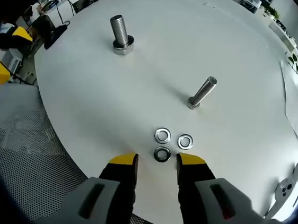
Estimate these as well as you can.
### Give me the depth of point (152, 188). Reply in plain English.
Maybe 117 mm.

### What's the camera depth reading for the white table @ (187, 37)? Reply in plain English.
I'd say 173 mm.

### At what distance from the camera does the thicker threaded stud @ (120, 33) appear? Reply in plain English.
Depth: 130 mm.

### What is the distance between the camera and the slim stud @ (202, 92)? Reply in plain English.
103 mm from the camera.

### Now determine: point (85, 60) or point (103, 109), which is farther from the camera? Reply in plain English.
Point (85, 60) is further away.

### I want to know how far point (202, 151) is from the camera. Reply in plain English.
Looks like 124 mm.

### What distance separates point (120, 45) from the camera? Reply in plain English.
It's 152 mm away.

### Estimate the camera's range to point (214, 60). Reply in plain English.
Roughly 156 mm from the viewpoint.

